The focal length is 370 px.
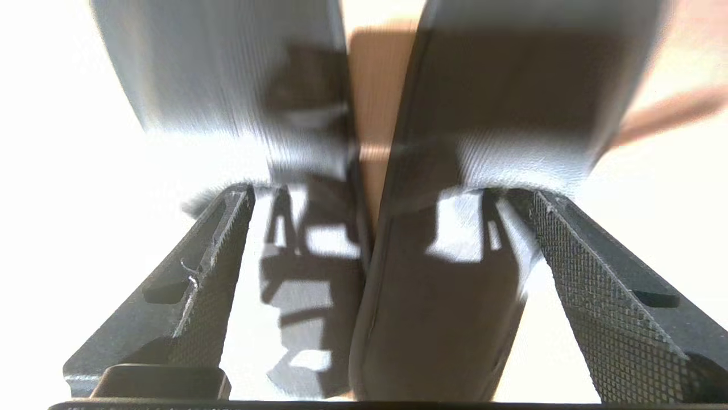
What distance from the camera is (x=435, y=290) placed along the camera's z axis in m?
0.168

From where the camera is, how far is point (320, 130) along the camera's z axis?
0.496 ft

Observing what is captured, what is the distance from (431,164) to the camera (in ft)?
0.507

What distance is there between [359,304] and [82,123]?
16.1 centimetres

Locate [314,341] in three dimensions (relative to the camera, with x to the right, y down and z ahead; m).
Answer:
(-0.025, 0.067, 0.178)

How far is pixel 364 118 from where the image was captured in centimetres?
16.1

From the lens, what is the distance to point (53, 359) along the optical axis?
0.206 meters

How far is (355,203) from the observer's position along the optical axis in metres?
0.165

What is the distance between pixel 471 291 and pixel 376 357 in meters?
0.056

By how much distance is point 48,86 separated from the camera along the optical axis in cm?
17.4

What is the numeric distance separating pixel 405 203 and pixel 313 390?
0.347 feet

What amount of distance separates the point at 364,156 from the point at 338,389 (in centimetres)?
11.7

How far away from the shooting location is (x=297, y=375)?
0.601 ft

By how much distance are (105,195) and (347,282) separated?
0.131 meters

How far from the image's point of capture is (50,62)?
171 mm

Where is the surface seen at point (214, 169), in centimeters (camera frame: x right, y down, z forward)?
(-6.3, -1.4, 15.2)

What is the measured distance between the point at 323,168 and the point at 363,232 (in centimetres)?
3.5

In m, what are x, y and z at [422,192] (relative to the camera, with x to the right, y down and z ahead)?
(0.024, -0.005, 0.159)
